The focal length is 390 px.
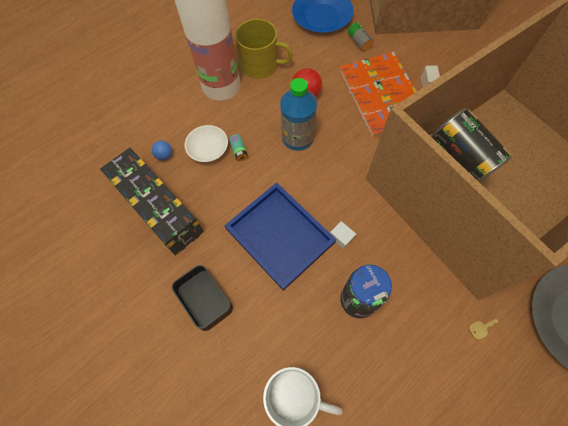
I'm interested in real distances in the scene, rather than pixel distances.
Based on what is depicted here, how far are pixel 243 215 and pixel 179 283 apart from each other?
0.168 m

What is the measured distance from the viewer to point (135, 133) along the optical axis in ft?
2.741

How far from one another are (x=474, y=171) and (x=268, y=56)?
48.4 cm

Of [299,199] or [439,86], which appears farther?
[299,199]

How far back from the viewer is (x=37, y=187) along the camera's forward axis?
2.589 ft

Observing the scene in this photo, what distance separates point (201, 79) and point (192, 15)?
0.172 m

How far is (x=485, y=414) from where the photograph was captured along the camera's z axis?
611 mm

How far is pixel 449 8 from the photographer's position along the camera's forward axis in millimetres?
877

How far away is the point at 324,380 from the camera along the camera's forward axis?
63.5 cm

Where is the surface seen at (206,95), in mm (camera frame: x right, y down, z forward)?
(-174, -263, 870)

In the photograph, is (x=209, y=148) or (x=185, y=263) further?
(x=209, y=148)

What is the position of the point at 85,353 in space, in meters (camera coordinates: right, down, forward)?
(-0.337, 0.238, 0.660)

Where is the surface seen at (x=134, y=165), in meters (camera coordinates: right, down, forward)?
(-0.277, -0.088, 0.721)

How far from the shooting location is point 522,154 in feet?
2.596

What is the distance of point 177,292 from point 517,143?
2.414 feet

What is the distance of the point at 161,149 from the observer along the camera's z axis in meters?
0.774

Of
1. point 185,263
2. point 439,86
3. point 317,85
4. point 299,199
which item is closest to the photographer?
point 439,86

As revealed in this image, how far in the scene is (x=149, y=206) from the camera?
0.688m

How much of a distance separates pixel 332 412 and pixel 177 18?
93.5cm

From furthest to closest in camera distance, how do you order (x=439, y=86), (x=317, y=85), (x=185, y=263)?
(x=317, y=85)
(x=185, y=263)
(x=439, y=86)

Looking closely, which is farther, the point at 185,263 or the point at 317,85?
the point at 317,85

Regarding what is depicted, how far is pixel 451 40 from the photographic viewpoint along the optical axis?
3.021 ft

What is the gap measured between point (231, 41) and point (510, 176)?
24.10 inches
